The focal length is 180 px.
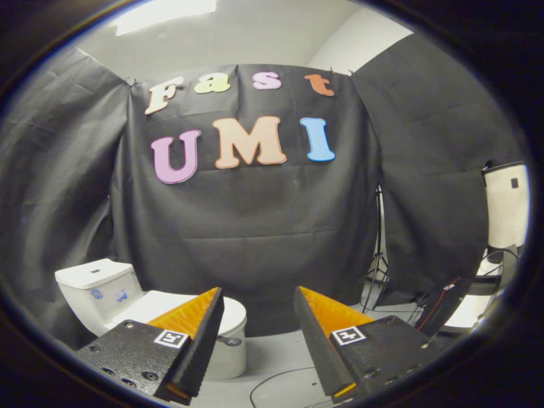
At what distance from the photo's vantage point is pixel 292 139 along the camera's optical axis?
2.748 ft

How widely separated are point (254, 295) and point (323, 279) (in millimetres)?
346

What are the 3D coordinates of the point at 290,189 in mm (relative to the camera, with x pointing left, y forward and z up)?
(-83, 815, 74)

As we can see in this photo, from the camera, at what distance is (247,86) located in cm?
84.6

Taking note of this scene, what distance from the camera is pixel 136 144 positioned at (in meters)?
0.721

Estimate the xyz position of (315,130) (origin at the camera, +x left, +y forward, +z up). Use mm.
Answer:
(-228, 856, 438)

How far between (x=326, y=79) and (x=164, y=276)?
5.440 ft

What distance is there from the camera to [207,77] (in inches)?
32.39

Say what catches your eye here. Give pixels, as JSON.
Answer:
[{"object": "white toilet", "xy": [105, 292]}, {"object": "tripod stand", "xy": [377, 255]}, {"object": "thin cable", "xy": [271, 375]}, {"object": "white appliance", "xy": [507, 204]}]

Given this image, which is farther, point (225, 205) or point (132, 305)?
point (225, 205)

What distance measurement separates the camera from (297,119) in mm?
852

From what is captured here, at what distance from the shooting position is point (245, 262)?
74.9 cm

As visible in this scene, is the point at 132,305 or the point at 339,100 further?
the point at 339,100

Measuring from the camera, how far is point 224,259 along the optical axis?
735 mm

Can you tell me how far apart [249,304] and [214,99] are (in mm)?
1232

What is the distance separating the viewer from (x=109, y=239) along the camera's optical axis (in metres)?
0.644

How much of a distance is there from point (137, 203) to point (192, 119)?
0.564 metres
